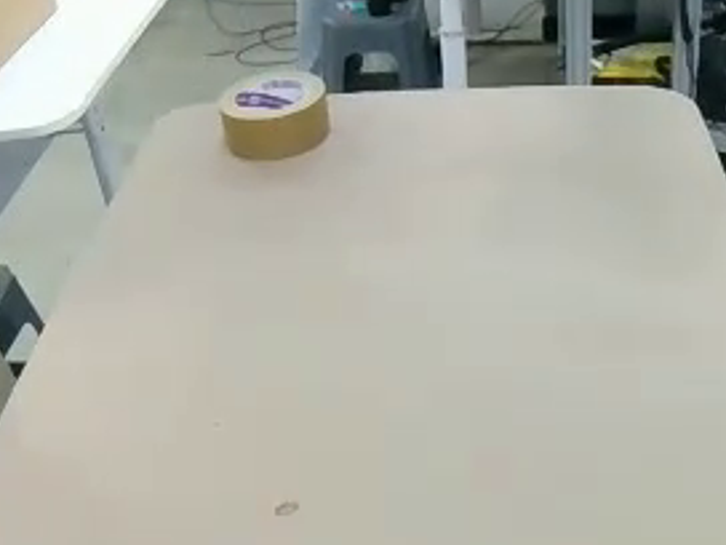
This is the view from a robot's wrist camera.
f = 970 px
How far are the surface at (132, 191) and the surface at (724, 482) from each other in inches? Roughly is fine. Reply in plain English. That's roughly 25 inches.
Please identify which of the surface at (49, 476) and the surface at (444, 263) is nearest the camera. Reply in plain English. Closer: the surface at (49, 476)
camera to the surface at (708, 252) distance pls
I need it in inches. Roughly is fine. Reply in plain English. Approximately 31 inches.
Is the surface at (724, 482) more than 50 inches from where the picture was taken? Nope
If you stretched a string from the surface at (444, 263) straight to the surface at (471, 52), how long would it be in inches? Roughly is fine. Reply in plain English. Somewhere around 105 inches.
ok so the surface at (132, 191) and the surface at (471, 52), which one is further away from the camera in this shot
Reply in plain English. the surface at (471, 52)
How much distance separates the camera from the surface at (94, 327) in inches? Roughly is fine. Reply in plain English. Depth: 31 inches.
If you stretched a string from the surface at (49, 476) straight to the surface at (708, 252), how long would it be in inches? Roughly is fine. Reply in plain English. It comes to 22 inches.
